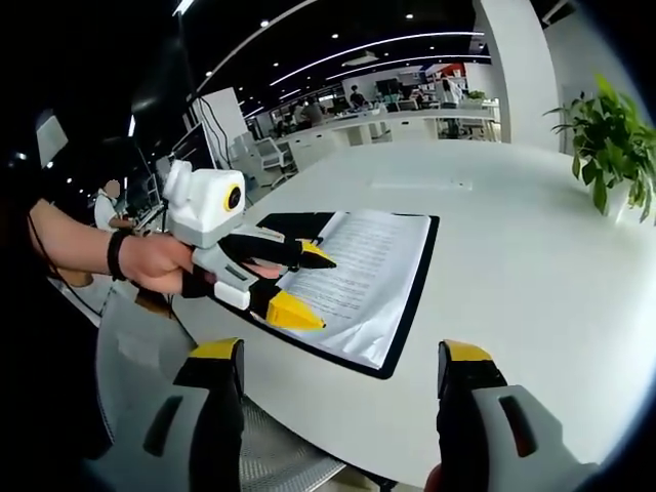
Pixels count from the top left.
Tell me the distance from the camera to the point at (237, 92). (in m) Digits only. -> 3.843
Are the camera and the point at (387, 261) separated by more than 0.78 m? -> No.
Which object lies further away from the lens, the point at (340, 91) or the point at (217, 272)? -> point at (340, 91)
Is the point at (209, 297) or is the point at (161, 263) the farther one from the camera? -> point at (209, 297)
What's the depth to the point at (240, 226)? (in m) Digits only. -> 0.227
